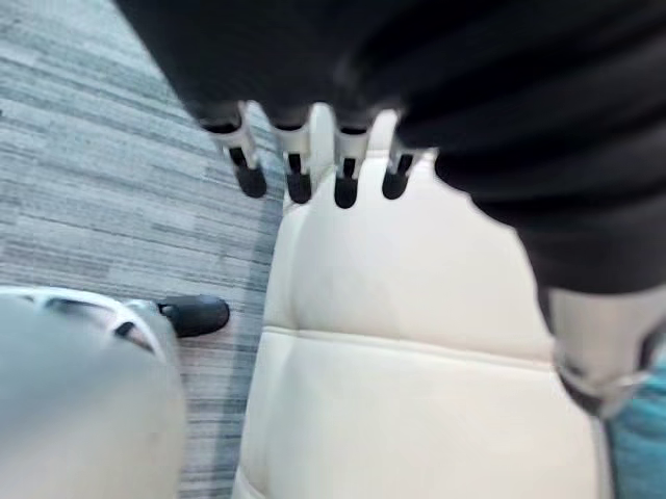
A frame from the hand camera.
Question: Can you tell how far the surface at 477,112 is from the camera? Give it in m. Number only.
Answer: 0.069

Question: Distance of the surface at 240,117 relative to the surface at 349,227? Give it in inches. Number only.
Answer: 8.0

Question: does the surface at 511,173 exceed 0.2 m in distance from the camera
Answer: No

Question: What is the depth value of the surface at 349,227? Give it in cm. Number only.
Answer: 30.1

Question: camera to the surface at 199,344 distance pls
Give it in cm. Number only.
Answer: 53.9

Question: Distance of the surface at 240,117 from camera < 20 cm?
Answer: Yes

